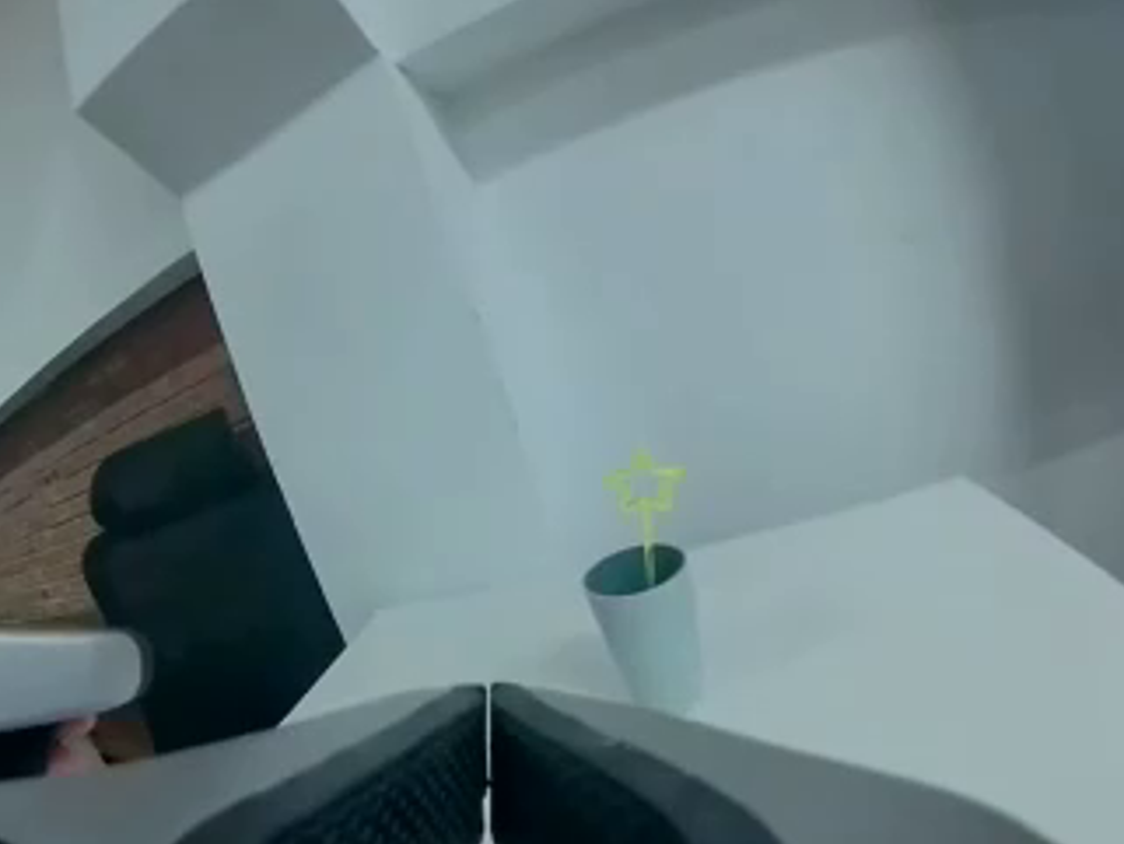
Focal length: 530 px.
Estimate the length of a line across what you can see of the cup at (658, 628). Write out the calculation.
True span ≈ 6.2 cm
Edge pixels: (606, 636), (693, 624)
Span in pixels = √((693 − 606)² + (636 − 624)²) = 88 px
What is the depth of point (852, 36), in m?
0.548
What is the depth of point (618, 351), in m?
0.763
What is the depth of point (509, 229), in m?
0.766
